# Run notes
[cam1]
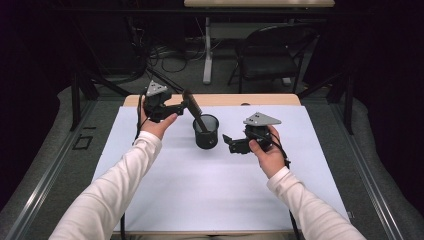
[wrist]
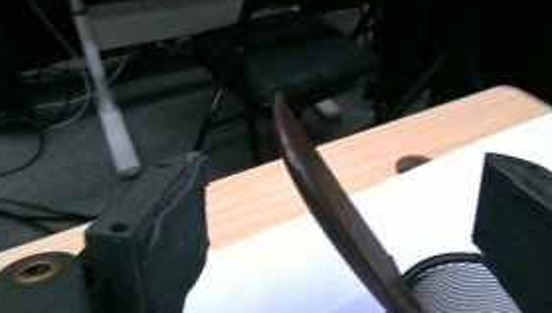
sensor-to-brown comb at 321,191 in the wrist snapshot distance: 14.8 cm.
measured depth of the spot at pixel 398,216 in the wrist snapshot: 36.5 cm.
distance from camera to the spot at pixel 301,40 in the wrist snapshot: 117.8 cm.
